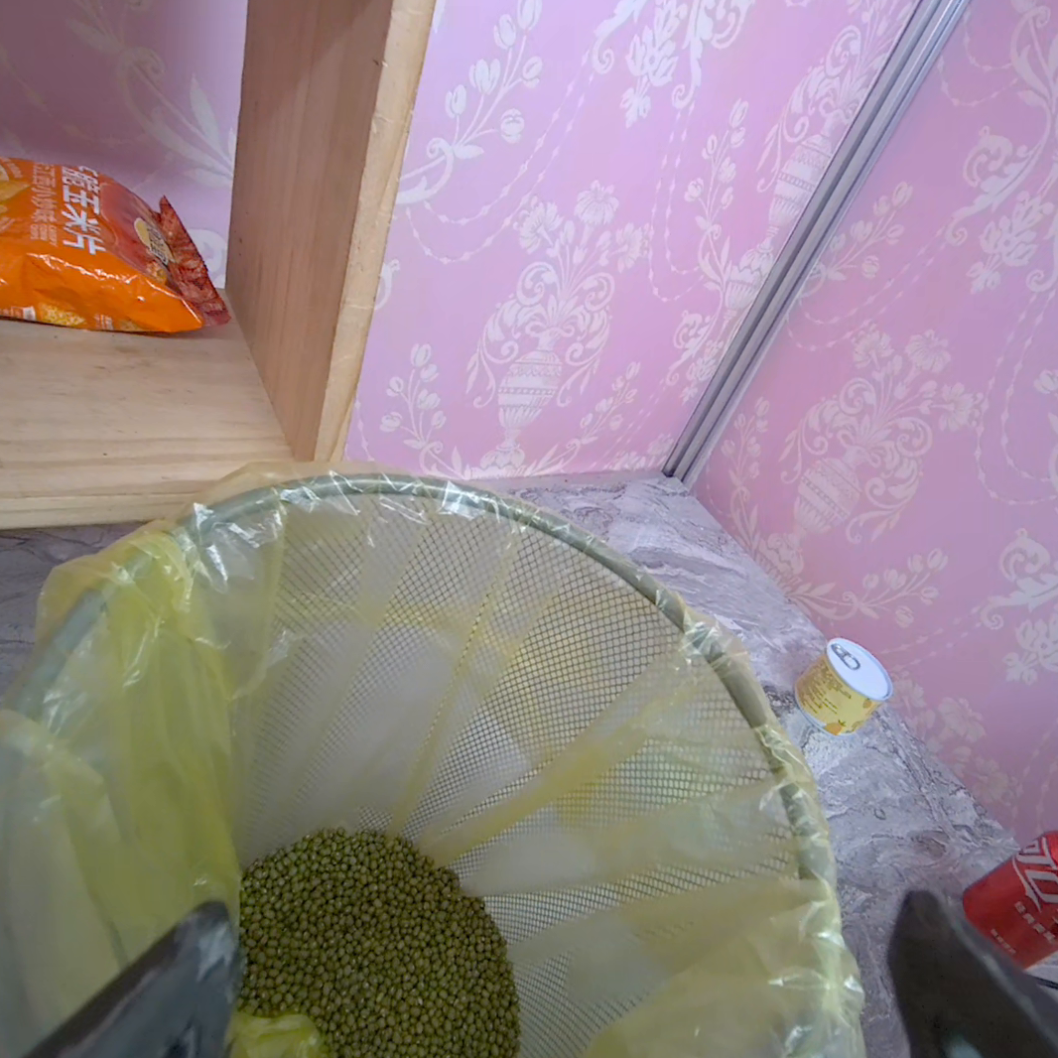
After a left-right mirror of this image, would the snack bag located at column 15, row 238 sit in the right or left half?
right
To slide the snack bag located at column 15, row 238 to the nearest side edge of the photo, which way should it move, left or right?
left
